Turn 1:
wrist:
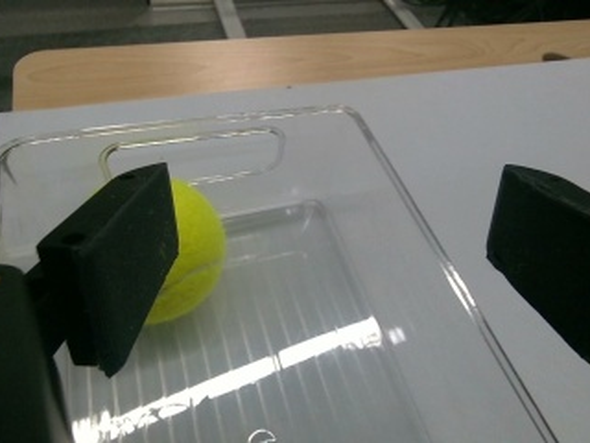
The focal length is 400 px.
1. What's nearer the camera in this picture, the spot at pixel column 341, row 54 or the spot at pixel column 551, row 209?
the spot at pixel column 551, row 209
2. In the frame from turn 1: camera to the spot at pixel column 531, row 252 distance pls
8.5 cm
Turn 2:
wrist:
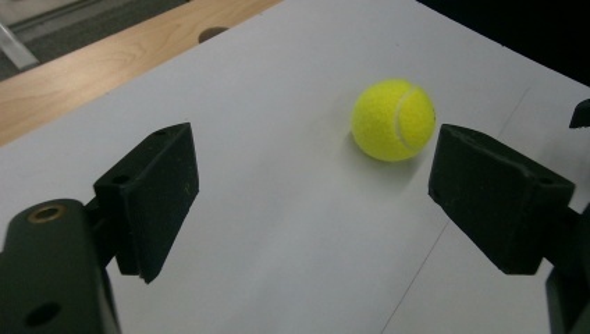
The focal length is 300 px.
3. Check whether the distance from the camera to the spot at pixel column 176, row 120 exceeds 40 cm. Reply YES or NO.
NO
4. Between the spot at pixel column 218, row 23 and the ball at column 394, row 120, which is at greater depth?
the spot at pixel column 218, row 23
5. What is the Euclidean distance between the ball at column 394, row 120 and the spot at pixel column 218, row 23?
28.2 cm
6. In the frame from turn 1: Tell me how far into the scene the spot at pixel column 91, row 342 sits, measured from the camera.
7.3 cm
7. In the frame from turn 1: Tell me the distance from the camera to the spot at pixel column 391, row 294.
22.6 cm
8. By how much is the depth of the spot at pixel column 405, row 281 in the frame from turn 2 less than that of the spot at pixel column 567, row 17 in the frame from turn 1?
111.6 cm
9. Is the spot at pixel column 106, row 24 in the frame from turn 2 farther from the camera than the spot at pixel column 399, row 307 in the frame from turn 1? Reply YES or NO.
YES
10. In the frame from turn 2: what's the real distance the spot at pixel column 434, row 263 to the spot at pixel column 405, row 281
2.9 cm
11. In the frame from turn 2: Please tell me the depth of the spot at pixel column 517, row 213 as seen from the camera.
7.1 cm
